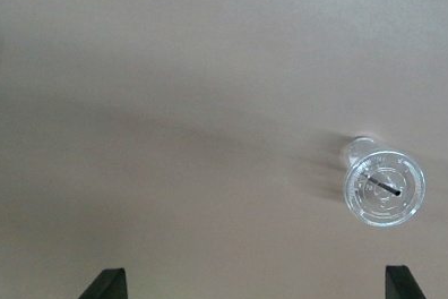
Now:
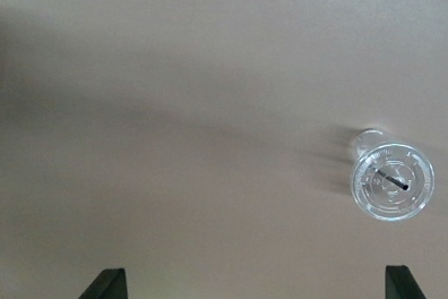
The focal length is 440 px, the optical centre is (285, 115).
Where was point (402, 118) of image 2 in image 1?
[393, 126]
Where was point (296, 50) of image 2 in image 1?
[291, 58]
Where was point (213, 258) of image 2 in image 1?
[204, 263]
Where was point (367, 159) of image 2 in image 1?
[359, 166]
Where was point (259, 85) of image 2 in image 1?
[254, 92]
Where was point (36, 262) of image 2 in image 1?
[25, 266]
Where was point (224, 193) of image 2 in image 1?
[217, 198]
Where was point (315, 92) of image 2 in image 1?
[308, 99]
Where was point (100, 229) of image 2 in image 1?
[91, 233]
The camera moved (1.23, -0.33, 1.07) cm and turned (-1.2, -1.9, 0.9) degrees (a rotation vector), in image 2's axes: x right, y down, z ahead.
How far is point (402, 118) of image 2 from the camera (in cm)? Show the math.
Match in image 1: (393, 126)
Lens distortion: small
With the camera's turn undone = (393, 126) rotated by (1.2, 1.9, -0.9) degrees = (409, 115)
Shift in x = 409 - 402 = 7 px, too small to triangulate
Depth by eye ≈ 64.5 cm
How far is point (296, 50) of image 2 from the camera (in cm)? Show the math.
Match in image 1: (291, 58)
Lens distortion: small
With the camera's turn undone = (291, 58) rotated by (1.2, 1.9, -0.9) degrees = (305, 48)
Shift in x = 305 - 296 = 9 px, too small to triangulate
Depth by eye ≈ 62.6 cm
